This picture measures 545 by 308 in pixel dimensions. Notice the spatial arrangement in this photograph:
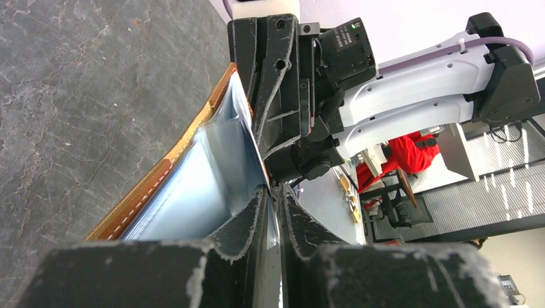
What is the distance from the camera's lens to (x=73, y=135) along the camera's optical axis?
25.2 cm

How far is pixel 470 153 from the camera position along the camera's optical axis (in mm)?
949

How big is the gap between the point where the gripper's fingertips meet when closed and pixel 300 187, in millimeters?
479

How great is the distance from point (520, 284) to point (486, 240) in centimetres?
55.2

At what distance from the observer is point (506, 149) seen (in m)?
3.886

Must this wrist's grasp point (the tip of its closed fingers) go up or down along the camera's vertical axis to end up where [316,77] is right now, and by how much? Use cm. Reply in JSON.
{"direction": "up", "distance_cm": 10.5}

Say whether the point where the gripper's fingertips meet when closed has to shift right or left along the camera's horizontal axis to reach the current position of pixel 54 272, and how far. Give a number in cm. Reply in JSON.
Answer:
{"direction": "left", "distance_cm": 2.4}

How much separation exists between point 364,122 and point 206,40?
326 mm

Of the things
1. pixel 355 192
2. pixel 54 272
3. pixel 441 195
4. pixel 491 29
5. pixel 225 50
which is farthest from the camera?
pixel 441 195

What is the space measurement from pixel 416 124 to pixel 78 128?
41.4 cm

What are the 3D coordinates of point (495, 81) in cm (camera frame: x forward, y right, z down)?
(32.0, 25.4, -8.6)

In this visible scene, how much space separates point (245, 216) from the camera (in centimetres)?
9.7

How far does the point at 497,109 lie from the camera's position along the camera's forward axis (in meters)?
0.356

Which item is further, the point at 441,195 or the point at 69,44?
the point at 441,195

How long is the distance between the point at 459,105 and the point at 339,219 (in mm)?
483

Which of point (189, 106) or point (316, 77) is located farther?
point (189, 106)

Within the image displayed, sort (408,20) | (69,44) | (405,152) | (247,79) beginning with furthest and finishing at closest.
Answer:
(405,152), (408,20), (69,44), (247,79)

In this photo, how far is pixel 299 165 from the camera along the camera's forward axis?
475 mm

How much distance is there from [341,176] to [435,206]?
350.3cm

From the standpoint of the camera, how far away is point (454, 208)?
144.63 inches

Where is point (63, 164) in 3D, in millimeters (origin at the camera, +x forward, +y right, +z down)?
(237, -183, 8)

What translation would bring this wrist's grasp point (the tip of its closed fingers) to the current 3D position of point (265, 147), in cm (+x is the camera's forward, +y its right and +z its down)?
(5.8, -0.7, -2.4)

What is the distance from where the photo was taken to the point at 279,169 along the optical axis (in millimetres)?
494

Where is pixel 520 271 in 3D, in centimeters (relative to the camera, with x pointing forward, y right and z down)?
(337.0, 297.5, 143.3)

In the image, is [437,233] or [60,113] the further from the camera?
[437,233]

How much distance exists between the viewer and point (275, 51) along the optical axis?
213mm

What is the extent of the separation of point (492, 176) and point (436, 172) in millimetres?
754
